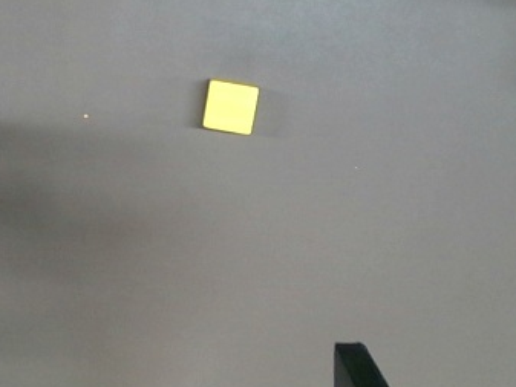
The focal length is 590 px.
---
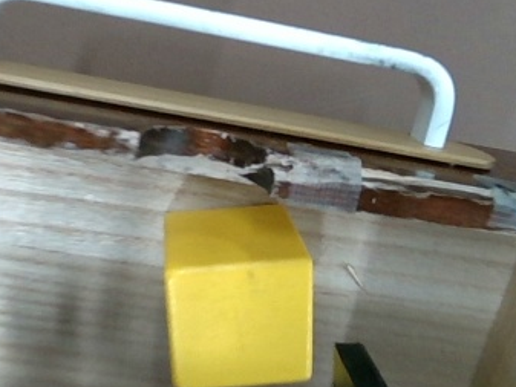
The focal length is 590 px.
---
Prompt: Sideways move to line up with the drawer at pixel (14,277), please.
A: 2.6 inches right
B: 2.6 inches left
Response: B

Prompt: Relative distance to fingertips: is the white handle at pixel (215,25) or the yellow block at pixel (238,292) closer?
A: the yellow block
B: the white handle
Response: A

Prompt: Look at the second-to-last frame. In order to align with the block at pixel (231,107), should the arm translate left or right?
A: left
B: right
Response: B

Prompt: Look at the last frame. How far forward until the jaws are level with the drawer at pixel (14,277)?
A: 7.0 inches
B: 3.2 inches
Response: B

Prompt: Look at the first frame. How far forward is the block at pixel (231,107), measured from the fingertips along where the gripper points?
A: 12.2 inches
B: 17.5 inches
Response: B

